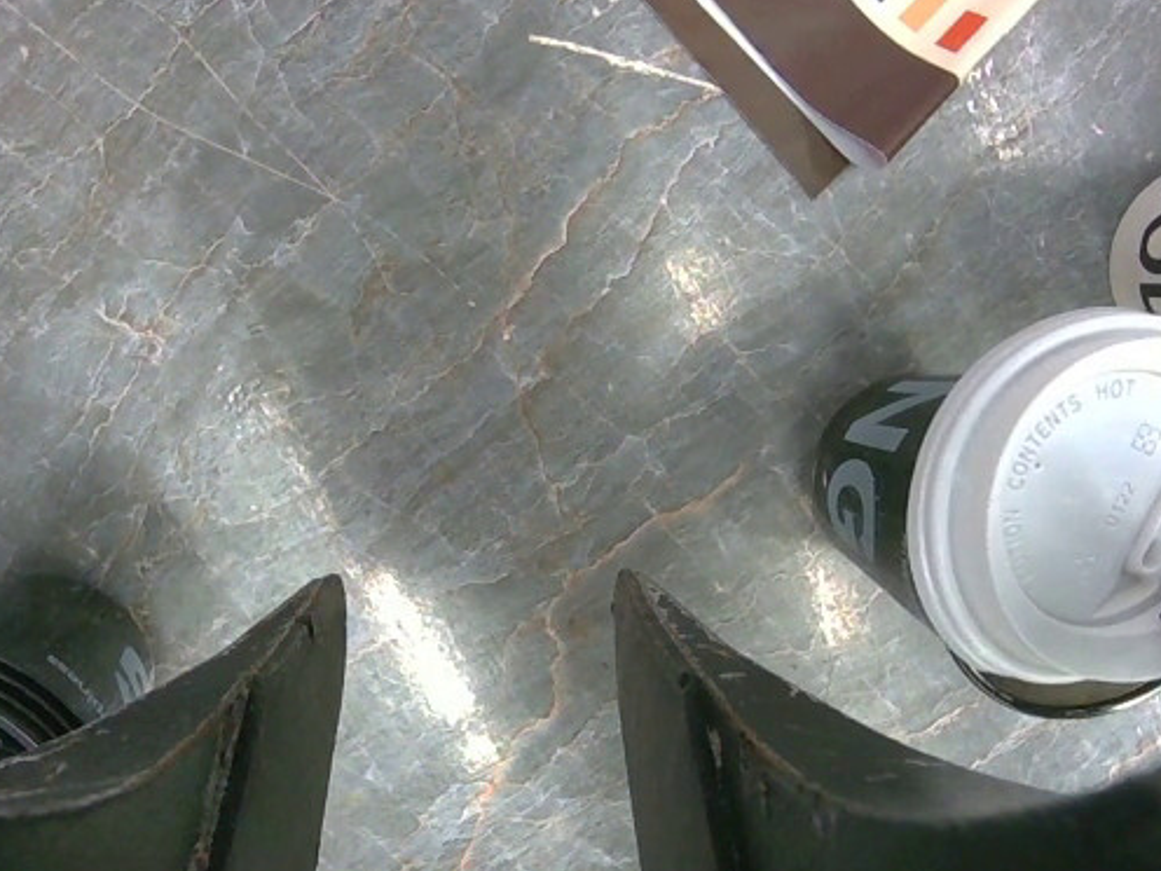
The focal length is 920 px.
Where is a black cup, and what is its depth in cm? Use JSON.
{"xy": [10, 633], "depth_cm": 21.6}
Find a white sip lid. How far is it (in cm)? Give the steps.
Pixel: (1066, 504)
Endpoints: (1066, 314), (1066, 680)
Apparent span = 680 - 314 = 366 px
Actual span ~ 8.2 cm
Depth = focal length * actual span / apparent span = 920 * 8.2 / 366 = 20.6 cm
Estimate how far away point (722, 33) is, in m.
0.275
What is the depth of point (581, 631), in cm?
30.7
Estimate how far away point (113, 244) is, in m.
0.268
